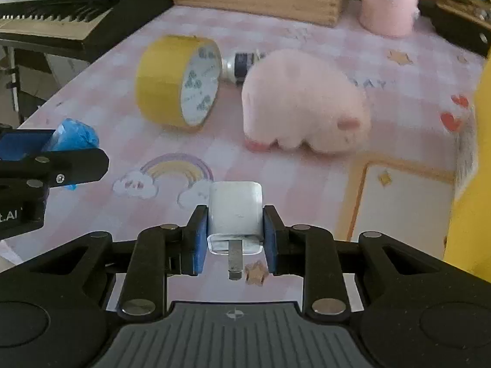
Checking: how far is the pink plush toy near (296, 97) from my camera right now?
24.5 cm.
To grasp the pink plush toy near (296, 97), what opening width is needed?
7.2 cm.
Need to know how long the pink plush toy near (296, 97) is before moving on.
10.1 cm.
